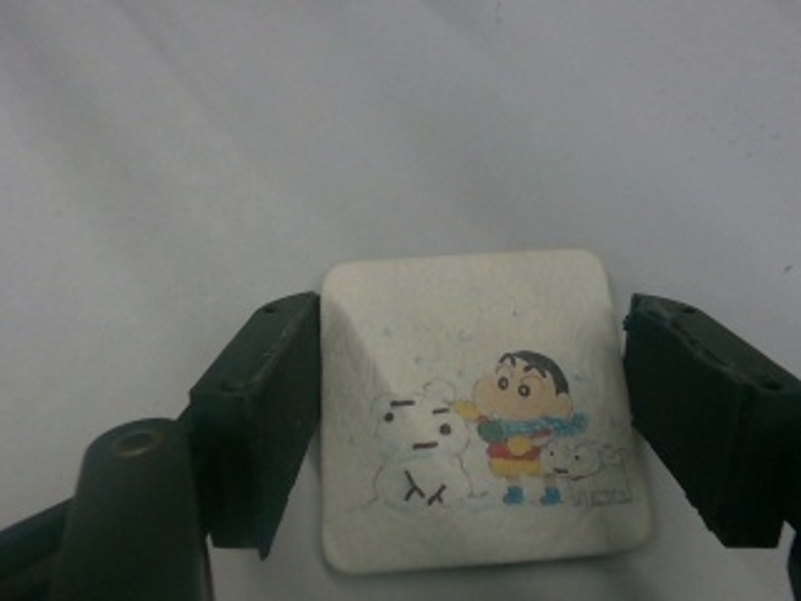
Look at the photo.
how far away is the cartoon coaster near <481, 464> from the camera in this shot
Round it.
8cm
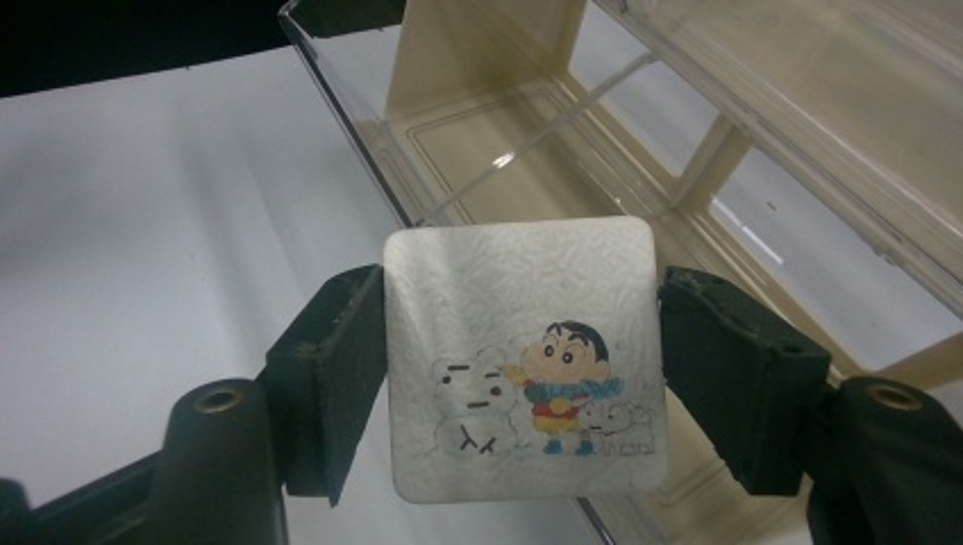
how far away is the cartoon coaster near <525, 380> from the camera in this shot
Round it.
8cm
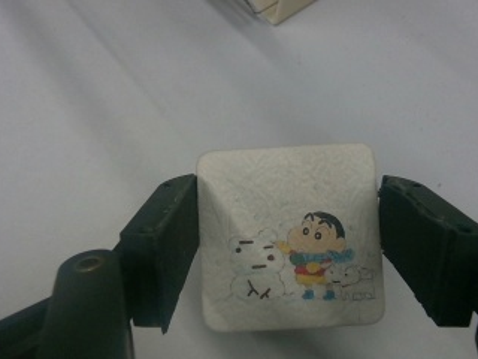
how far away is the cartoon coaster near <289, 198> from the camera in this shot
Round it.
9cm
